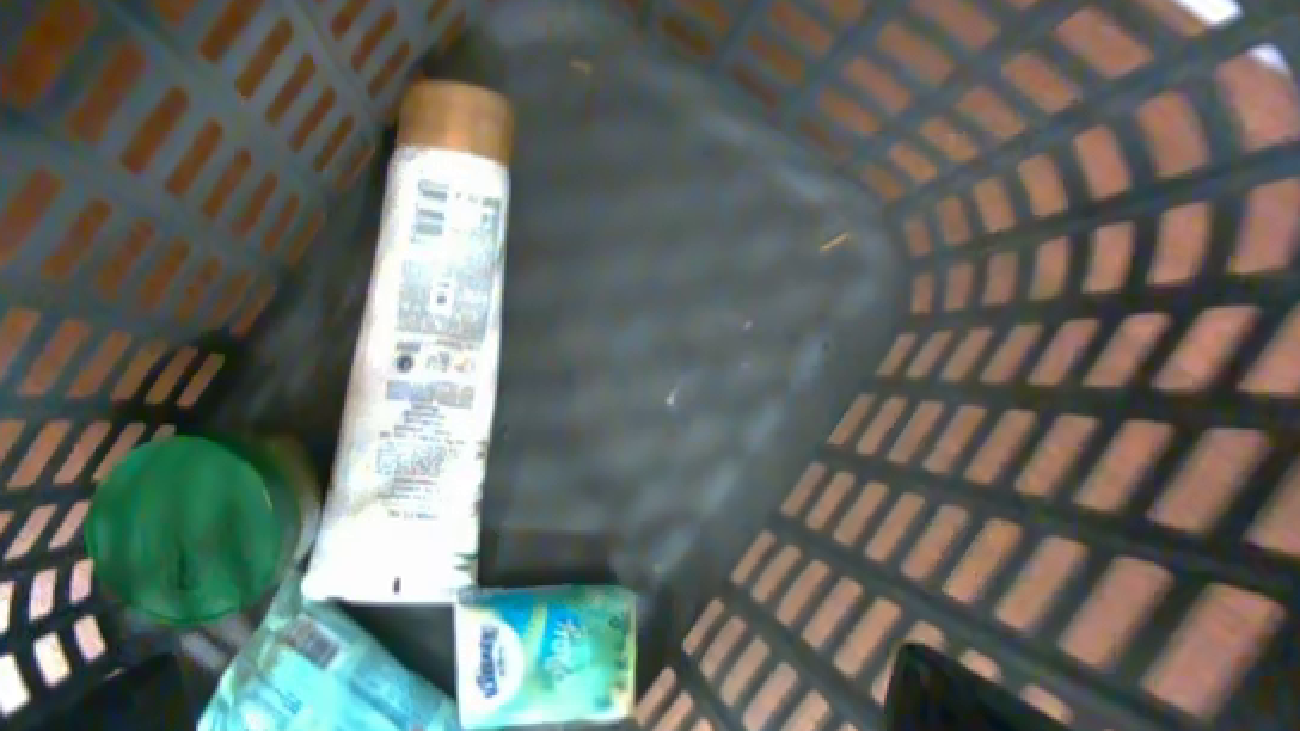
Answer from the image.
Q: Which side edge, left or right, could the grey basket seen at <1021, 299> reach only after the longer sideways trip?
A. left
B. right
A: A.
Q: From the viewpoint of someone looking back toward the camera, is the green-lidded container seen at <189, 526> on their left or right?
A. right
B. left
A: A.
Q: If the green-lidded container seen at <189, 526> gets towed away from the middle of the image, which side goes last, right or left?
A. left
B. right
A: B.
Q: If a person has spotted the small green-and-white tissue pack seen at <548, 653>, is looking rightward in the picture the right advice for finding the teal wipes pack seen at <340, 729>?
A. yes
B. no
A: B.
